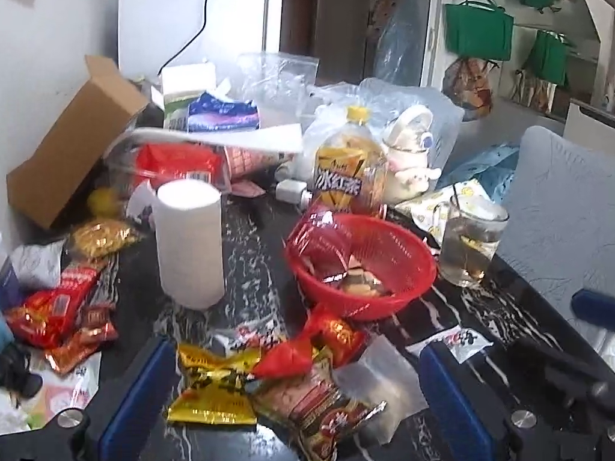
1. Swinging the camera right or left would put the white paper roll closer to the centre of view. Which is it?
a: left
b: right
a: left
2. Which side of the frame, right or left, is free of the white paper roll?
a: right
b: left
a: right
